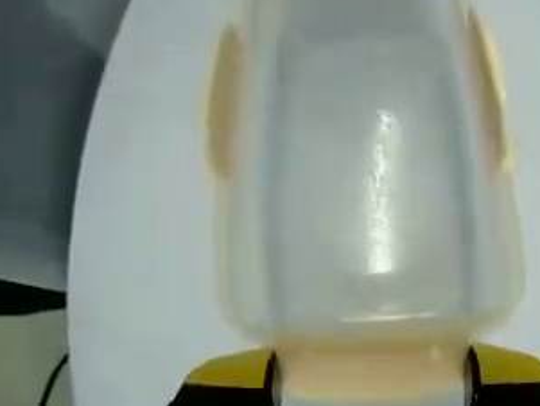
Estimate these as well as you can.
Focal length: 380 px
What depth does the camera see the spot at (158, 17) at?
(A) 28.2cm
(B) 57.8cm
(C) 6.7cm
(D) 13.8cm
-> A
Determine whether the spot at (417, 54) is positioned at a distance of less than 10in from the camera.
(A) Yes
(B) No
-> A
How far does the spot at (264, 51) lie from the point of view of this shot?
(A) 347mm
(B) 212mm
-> B
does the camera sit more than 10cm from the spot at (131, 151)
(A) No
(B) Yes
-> B
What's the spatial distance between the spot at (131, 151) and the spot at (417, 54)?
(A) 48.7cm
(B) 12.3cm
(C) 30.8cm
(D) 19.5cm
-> D
